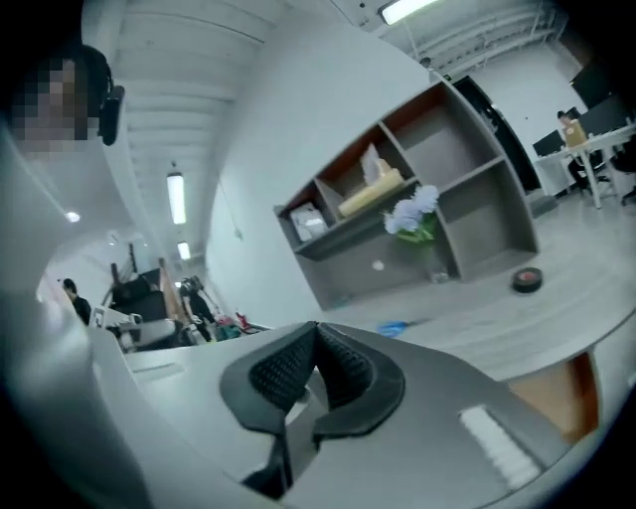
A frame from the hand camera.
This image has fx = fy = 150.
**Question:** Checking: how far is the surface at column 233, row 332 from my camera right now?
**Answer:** Estimated at 2.10 metres.

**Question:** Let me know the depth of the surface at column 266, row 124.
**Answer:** 0.87 metres, roughly.

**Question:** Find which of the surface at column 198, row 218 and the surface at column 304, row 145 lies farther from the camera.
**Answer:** The surface at column 198, row 218 is the more distant one.

